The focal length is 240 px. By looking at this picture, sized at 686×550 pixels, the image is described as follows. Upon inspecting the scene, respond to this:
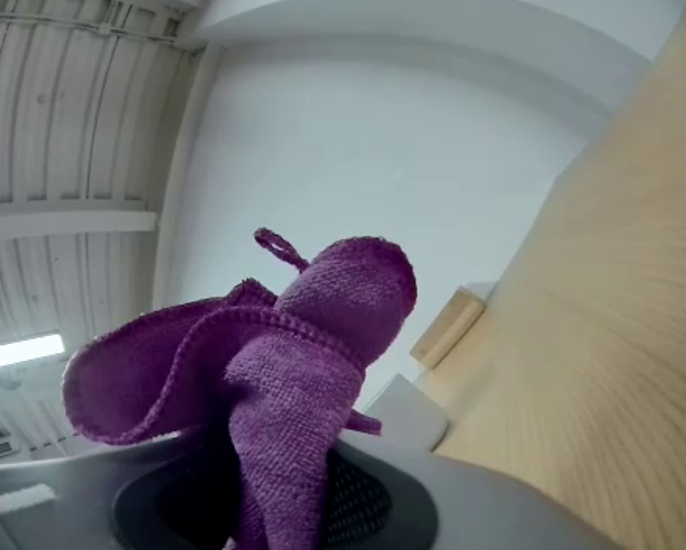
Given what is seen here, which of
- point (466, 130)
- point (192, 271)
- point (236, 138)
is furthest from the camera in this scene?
point (192, 271)

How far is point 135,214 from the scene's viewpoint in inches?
48.18

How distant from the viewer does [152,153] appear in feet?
4.33

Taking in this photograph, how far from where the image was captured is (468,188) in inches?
26.63

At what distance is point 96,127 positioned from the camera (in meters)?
0.90

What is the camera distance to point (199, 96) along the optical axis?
1129mm

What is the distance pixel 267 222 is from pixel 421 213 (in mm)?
649

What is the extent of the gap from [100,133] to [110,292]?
1356 millimetres

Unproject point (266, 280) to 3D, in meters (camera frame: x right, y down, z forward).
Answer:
(-0.358, 0.021, 1.078)

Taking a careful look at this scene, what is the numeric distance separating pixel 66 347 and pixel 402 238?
9.387 ft

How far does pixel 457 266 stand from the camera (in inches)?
27.92

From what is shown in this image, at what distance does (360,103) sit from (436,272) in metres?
0.64

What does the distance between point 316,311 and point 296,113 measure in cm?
110.3

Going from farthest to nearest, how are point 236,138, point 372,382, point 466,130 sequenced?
point 236,138 → point 372,382 → point 466,130

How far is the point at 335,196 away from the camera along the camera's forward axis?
88.1cm

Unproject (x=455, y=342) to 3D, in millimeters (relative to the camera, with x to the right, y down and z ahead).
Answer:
(293, 165, 590)

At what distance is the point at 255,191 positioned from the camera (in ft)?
3.49

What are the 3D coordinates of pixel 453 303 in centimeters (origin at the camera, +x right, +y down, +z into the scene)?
(28.5, 6.7, 60.3)

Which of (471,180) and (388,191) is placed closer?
(471,180)

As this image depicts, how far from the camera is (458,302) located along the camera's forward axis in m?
0.60

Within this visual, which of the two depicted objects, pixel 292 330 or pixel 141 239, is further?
pixel 141 239

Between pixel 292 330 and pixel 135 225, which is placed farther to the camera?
pixel 135 225

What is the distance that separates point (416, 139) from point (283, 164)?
542 millimetres
